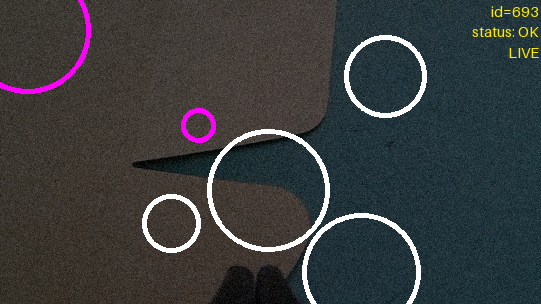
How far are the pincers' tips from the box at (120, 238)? 12.3 centimeters.
